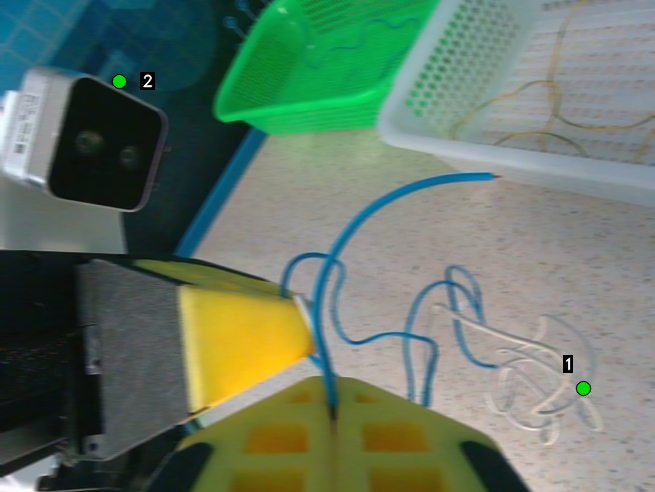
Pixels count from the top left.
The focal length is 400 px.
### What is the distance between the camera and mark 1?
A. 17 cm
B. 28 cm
B.

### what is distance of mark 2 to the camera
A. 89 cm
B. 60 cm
B.

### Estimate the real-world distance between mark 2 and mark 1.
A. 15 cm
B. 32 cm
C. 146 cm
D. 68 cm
D.

